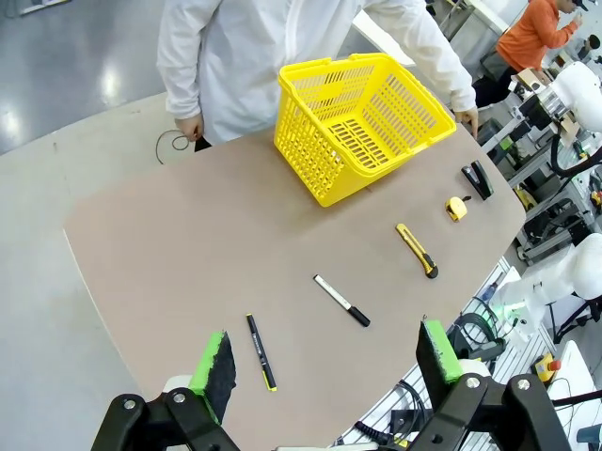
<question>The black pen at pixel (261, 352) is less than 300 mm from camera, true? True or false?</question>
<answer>false</answer>
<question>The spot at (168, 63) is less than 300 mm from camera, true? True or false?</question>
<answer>false</answer>
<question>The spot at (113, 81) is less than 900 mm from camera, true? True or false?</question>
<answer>false</answer>
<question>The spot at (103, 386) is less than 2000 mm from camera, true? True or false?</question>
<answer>true</answer>
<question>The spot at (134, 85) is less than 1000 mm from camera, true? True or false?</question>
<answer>false</answer>
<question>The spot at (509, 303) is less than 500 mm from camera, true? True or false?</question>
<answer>false</answer>
